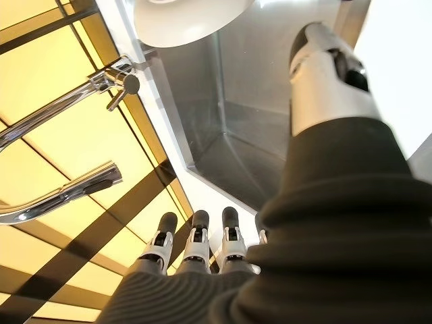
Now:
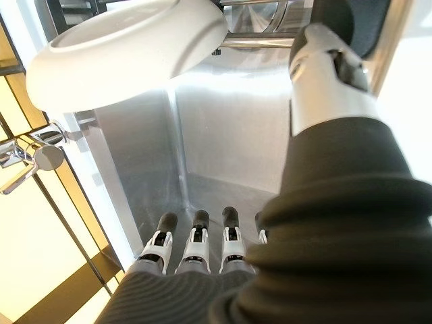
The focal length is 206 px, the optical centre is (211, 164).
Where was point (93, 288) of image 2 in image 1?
[157, 189]
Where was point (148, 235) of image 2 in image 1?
[195, 152]
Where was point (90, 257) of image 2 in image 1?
[154, 166]
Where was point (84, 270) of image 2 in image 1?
[151, 176]
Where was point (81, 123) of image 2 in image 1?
[145, 54]
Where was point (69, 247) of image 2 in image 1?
[139, 158]
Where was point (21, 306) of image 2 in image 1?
[115, 195]
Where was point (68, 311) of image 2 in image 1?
[144, 200]
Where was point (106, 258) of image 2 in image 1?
[164, 169]
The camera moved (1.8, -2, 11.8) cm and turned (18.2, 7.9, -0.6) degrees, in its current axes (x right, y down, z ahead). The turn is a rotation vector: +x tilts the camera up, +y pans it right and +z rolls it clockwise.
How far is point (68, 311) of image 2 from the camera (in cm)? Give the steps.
In image 1: (144, 200)
Lens distortion: small
Corrected for the turn = (144, 200) rotated by (-18.2, -7.9, 0.6) degrees = (99, 278)
Disparity in y = 278 - 311 = -33 px
Pixels from centre = 278 - 164 = 114 px
Depth = (focal length · move down - pixels from centre · move ahead) / disparity = (206 · (-2) - 114 · 11.8) / (-33) = (-412 - 1345.2) / (-33) = -1757.2 / (-33) = 53.2 cm
